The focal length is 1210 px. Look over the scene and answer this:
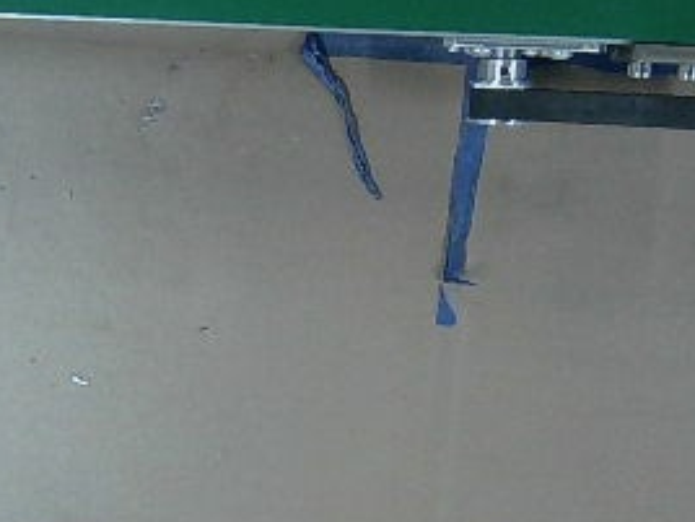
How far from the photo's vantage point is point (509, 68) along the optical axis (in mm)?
397

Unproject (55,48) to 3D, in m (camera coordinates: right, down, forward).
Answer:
(-0.107, -0.078, 0.441)

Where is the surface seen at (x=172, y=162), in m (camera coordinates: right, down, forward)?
(-0.065, -0.037, 0.449)

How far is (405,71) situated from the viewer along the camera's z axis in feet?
1.472

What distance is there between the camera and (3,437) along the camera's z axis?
1.516 feet

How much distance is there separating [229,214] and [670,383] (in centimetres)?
17.9

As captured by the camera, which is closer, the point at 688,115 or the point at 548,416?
the point at 688,115

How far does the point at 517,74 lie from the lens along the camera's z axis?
1.302 feet

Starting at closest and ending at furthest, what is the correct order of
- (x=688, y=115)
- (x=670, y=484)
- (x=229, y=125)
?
1. (x=688, y=115)
2. (x=229, y=125)
3. (x=670, y=484)

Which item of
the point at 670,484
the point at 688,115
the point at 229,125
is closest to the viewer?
the point at 688,115

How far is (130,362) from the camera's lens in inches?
18.12

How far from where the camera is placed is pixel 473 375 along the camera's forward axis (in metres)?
0.467

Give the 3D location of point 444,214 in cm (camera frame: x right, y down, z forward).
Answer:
(3.6, -1.7, 45.8)

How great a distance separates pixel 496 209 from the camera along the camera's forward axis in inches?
18.04

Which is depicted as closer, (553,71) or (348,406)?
(553,71)

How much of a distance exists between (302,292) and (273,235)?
24 millimetres

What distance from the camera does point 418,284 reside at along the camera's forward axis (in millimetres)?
461

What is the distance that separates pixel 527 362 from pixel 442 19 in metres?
0.150

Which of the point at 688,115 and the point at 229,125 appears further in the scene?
the point at 229,125

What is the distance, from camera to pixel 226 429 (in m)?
0.466

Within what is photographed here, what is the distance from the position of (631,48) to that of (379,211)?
0.378 ft

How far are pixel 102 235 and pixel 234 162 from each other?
2.25 inches

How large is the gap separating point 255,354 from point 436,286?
0.073 metres
